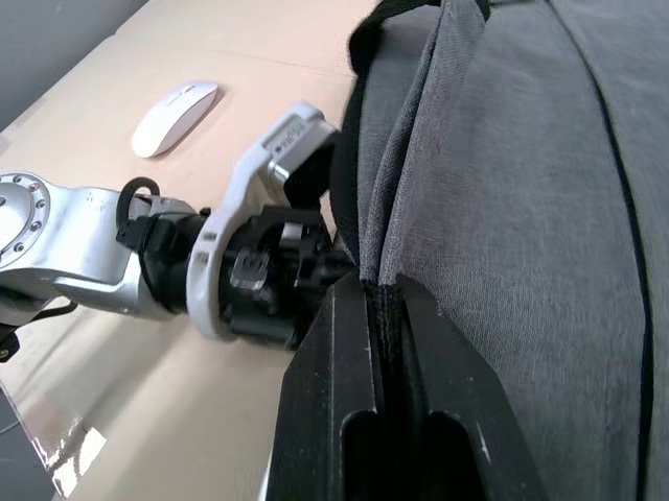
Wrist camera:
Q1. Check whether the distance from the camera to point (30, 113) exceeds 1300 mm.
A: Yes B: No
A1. B

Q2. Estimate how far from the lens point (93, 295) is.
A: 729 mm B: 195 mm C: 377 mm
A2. B

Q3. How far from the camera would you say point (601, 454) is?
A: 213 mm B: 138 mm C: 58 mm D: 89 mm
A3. D

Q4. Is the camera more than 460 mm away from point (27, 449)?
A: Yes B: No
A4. B

